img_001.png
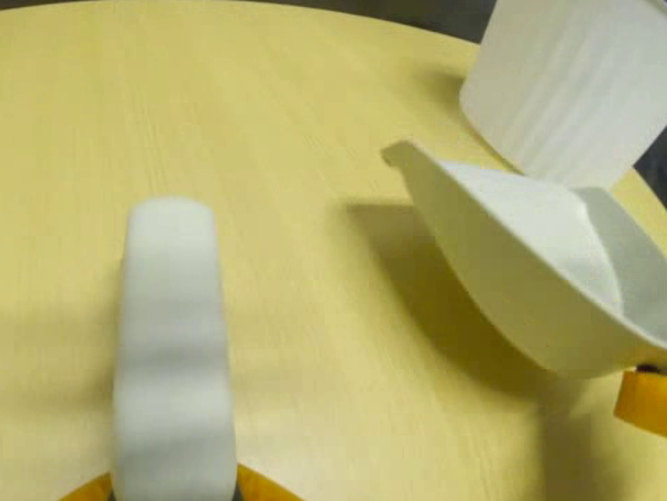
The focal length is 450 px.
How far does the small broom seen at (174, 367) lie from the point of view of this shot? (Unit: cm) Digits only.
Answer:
11.8
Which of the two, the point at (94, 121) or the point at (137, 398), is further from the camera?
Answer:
point at (94, 121)
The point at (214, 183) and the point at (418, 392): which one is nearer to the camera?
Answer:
point at (418, 392)
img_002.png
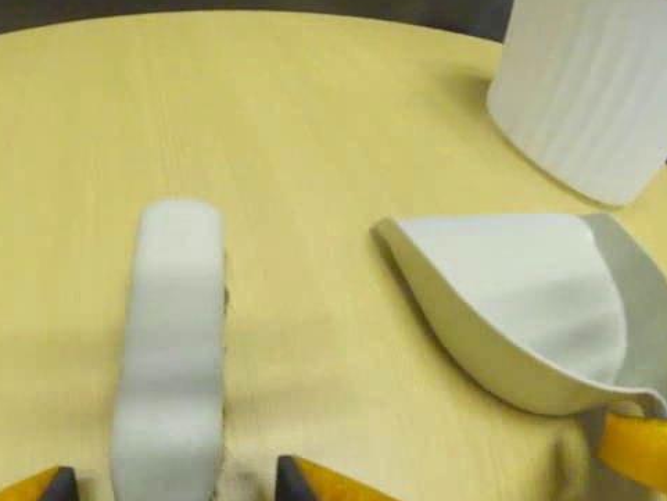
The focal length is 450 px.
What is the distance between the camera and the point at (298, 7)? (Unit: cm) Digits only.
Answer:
48.5
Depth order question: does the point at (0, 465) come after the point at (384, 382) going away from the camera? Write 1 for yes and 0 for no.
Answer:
0
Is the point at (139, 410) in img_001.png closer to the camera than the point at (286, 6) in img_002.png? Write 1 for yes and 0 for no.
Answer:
1
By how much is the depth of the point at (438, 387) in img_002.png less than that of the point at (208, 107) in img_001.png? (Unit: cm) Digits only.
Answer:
10.5
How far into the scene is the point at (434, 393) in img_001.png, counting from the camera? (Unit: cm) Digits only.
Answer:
23.8
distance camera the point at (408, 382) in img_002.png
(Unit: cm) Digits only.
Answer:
22.1
